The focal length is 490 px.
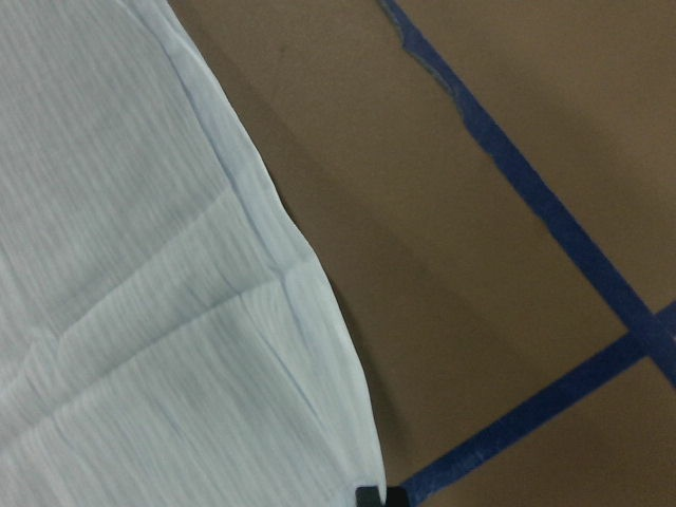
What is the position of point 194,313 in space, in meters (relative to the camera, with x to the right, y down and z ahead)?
(-0.061, 0.026, 0.208)

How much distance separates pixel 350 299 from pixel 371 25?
11.2cm

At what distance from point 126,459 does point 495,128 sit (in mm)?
207

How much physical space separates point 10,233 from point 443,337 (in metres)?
0.205

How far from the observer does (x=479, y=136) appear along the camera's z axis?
0.618ft

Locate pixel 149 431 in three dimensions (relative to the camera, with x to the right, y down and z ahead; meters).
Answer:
(-0.082, 0.077, 0.210)

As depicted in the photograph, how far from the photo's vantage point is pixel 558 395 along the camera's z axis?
0.581ft

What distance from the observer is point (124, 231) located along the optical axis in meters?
0.218

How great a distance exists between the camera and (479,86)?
18.9 centimetres

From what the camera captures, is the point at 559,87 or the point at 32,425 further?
the point at 32,425

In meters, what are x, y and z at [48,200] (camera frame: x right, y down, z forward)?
(-0.136, -0.024, 0.228)

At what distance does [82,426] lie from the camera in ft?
0.711

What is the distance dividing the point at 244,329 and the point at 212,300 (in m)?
0.019

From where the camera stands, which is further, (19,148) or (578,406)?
(19,148)

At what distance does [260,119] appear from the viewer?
0.208 m

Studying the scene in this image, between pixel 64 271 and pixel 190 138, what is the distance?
8.5cm

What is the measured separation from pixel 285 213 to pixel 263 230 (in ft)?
0.038

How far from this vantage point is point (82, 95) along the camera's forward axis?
0.226 m

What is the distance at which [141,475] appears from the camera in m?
0.210

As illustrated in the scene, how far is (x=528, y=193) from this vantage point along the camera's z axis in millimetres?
183
